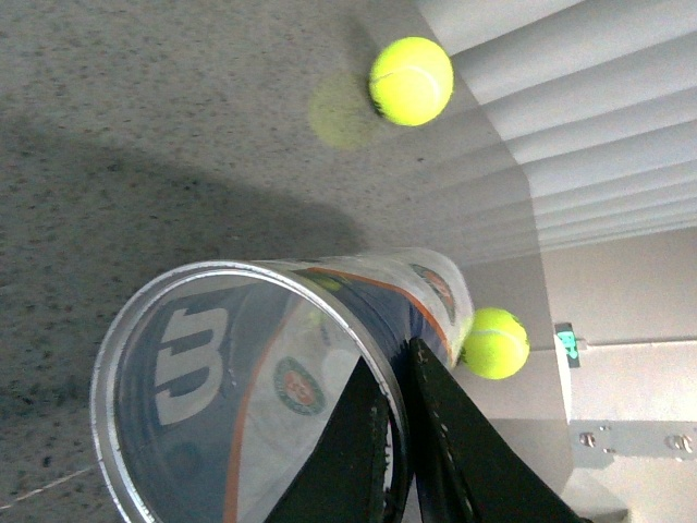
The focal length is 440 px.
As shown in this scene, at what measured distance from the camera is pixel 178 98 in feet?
0.608

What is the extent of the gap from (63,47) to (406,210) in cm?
27.3

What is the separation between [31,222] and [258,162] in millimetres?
113

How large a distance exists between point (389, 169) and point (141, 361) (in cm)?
27.6

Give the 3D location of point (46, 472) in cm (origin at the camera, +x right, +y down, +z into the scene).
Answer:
(-8.4, 5.7, 12.0)

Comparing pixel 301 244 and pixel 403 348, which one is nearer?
pixel 403 348

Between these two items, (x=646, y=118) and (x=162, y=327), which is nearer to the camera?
(x=162, y=327)

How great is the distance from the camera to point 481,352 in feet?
1.313

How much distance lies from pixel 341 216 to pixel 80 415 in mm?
189

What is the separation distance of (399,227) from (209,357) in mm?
244

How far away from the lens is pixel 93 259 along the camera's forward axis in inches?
5.63

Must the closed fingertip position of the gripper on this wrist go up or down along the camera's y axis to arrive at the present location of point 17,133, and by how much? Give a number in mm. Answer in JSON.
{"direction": "up", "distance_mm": 62}

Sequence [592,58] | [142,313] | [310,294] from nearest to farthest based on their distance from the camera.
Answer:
[310,294]
[142,313]
[592,58]

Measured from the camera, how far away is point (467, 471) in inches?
2.46

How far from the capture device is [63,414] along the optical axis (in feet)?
0.415

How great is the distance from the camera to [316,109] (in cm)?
28.0

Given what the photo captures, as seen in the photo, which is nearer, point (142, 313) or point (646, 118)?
point (142, 313)

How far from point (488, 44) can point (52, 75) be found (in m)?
0.571

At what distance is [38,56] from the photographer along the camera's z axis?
0.459 feet

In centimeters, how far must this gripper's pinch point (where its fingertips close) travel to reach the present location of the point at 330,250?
16.8

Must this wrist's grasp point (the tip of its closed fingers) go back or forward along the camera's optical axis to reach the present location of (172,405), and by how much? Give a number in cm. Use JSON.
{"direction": "forward", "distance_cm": 2.4}

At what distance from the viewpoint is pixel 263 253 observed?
0.705ft

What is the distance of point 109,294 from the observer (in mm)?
145

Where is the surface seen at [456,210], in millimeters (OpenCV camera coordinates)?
(125, -66, 501)

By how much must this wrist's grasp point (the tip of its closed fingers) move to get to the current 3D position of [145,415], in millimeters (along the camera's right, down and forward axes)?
(-65, 20, 19)

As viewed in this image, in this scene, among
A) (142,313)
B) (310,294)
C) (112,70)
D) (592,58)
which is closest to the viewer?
(310,294)

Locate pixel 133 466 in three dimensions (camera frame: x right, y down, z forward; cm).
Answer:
(-5.8, 5.3, 11.5)
